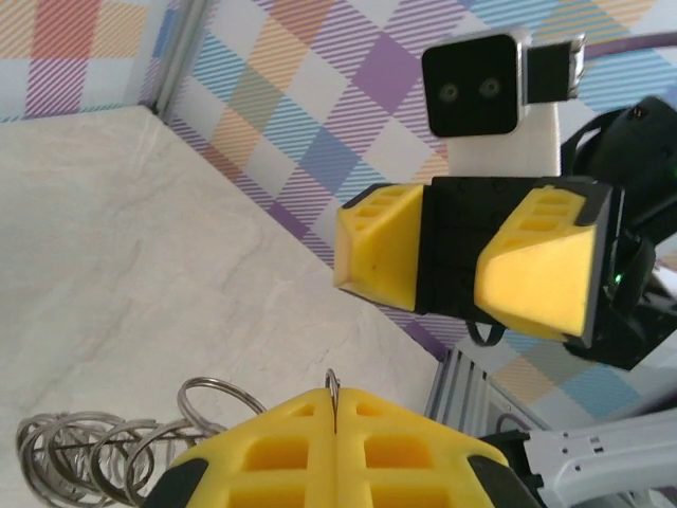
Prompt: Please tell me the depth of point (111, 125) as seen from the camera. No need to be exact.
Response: Roughly 67 cm.

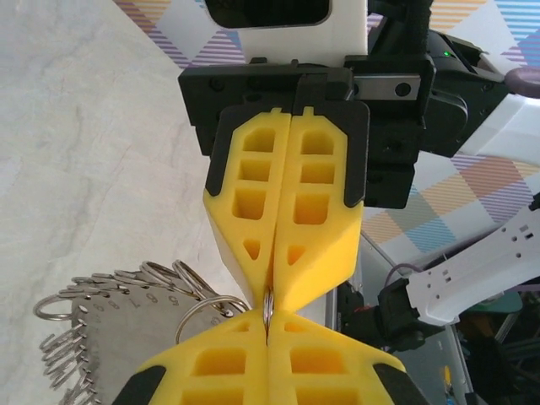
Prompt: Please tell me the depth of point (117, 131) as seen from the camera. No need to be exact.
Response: Roughly 41 cm.

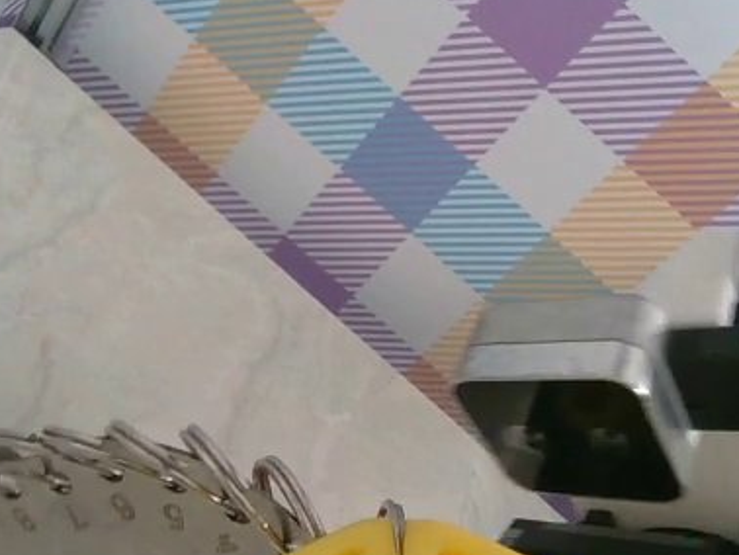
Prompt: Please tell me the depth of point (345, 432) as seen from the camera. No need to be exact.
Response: Roughly 57 cm.

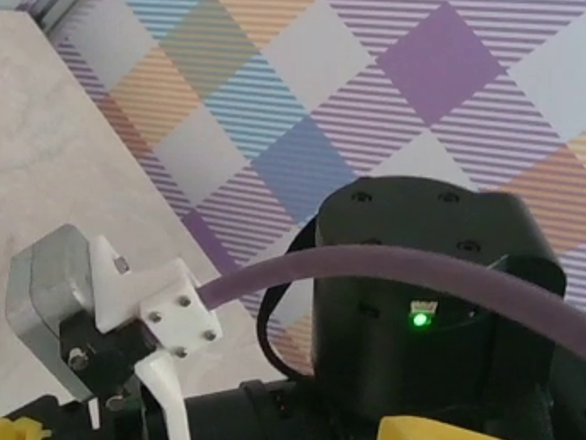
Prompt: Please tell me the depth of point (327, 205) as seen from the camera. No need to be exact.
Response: Roughly 22 cm.

